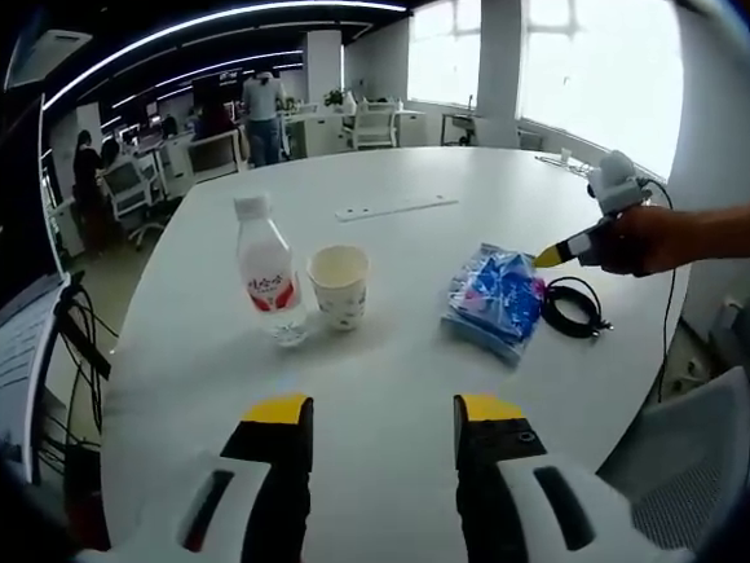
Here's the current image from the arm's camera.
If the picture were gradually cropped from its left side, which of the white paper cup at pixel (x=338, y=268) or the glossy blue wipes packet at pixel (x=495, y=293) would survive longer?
the glossy blue wipes packet
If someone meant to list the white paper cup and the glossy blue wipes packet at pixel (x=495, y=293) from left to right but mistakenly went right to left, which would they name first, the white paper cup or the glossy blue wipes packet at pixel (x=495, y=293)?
the glossy blue wipes packet
